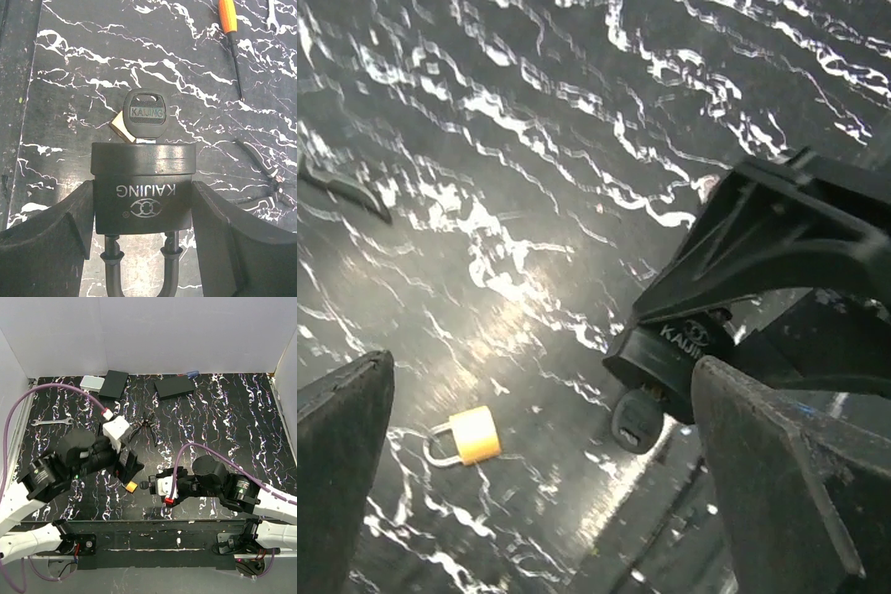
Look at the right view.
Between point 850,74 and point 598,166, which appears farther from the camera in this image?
point 850,74

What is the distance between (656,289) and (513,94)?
338 mm

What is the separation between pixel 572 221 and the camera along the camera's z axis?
47.9cm

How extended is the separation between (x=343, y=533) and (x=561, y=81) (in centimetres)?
48.9

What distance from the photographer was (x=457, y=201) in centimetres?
46.8

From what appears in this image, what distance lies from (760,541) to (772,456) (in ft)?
0.061

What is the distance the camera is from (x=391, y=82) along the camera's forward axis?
1.621ft

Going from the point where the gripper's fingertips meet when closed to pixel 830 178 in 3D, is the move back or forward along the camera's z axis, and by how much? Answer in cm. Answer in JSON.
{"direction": "forward", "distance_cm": 5.6}

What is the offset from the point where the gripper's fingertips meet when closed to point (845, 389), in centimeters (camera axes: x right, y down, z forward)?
(12.1, 2.0, 8.5)

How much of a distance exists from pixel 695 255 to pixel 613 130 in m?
0.304

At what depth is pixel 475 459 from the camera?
399 millimetres

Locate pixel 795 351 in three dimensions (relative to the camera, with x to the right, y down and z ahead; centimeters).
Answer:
(9.0, 2.4, 24.9)

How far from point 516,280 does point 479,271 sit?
0.033 metres

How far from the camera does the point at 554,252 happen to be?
1.535ft

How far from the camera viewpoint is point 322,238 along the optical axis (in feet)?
1.440

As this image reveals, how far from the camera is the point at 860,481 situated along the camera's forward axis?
0.238 feet

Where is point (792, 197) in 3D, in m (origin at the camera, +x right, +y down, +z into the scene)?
(0.068, -0.034, 0.191)

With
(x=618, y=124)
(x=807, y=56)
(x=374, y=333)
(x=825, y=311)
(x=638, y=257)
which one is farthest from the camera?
(x=807, y=56)

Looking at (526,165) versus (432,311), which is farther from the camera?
(526,165)

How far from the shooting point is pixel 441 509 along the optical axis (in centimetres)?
39.2

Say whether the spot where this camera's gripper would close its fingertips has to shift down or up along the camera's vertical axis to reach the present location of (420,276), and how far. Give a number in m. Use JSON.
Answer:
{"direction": "up", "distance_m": 0.036}

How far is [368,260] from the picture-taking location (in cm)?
43.9

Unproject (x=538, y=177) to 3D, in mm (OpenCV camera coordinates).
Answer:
(-51, -109, 488)

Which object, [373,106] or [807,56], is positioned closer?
[373,106]

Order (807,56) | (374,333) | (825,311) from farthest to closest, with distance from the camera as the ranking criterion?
(807,56)
(374,333)
(825,311)

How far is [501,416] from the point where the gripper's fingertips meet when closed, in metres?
0.288

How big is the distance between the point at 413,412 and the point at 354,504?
0.309 m
